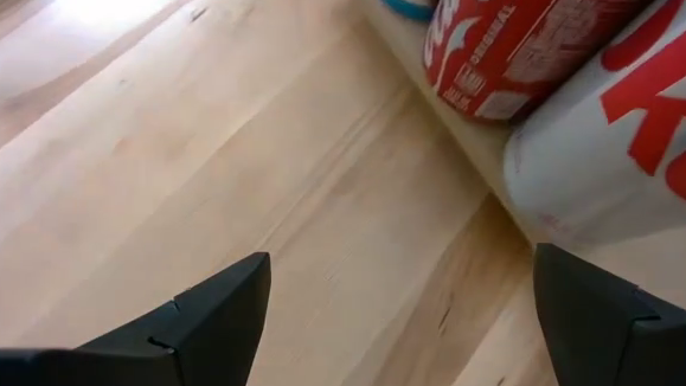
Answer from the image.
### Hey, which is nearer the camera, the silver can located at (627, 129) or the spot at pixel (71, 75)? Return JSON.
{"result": "silver can located at (627, 129)"}

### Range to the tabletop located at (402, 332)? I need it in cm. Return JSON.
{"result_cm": 20.1}

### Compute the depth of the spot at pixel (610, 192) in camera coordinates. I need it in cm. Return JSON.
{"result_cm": 12.4}

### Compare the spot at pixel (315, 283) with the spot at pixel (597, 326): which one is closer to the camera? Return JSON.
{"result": "spot at pixel (597, 326)"}

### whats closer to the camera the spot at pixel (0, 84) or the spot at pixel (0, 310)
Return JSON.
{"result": "spot at pixel (0, 310)"}

